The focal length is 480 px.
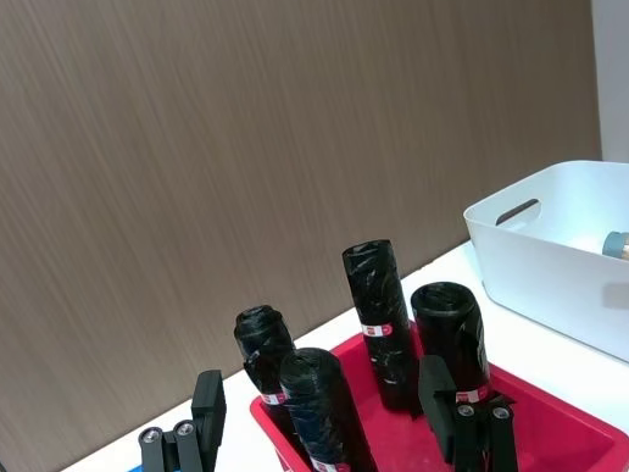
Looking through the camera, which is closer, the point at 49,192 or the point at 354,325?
the point at 49,192

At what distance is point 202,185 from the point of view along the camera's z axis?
0.543m

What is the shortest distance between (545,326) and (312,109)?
1.193 feet

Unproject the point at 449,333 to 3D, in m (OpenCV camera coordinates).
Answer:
(0.088, 0.064, 0.320)

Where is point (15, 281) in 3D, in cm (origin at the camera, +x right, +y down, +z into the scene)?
(-30.1, 4.5, 47.2)

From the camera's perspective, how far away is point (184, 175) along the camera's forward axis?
0.531 m

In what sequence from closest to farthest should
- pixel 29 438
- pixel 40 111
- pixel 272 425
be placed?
pixel 272 425 → pixel 40 111 → pixel 29 438

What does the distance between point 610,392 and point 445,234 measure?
34.0 cm

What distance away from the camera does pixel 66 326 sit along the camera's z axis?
50.4 centimetres

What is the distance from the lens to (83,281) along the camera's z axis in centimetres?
50.3

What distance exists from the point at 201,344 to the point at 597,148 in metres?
0.760

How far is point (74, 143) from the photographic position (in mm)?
472

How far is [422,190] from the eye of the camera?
69.5 centimetres

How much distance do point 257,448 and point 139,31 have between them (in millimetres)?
440

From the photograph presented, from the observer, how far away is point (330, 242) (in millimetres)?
639

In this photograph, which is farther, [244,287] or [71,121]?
[244,287]

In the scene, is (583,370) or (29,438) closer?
(583,370)

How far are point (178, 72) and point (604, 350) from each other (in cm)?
51.3

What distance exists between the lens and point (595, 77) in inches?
32.29

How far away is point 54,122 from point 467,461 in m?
0.471

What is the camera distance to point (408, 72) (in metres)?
0.641

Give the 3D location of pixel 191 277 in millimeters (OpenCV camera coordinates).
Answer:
(-143, 48, 559)

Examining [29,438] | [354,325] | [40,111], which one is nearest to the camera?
[40,111]
